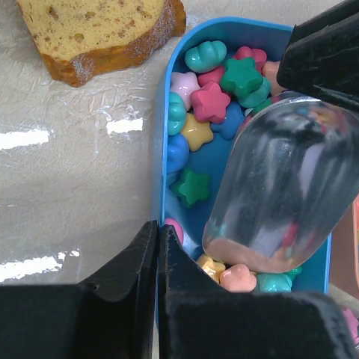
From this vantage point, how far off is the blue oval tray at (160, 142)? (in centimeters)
Maybe 14.9 cm.

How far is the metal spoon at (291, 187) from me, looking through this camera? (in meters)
The camera is 0.136 m from the metal spoon at (291, 187).

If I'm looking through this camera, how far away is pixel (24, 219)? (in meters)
The depth is 0.169 m.

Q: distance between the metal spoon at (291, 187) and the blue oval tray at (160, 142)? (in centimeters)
Straight line: 6.7 cm.

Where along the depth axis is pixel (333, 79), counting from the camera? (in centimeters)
Close to 9.2 cm.

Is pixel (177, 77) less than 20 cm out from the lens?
yep

